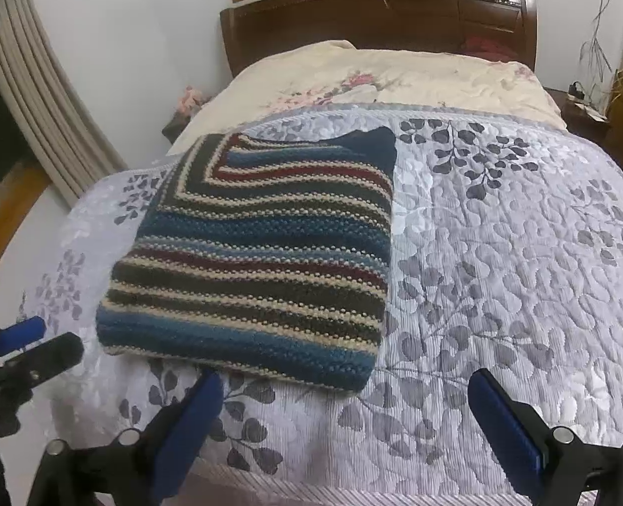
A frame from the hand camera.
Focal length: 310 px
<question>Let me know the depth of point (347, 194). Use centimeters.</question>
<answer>~26 cm</answer>
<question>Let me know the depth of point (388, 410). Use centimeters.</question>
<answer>~22 cm</answer>
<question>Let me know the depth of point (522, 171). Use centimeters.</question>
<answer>~31 cm</answer>
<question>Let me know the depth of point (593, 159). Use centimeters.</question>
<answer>~29 cm</answer>
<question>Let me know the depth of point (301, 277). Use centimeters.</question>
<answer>~22 cm</answer>
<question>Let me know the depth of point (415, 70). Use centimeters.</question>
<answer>~110 cm</answer>
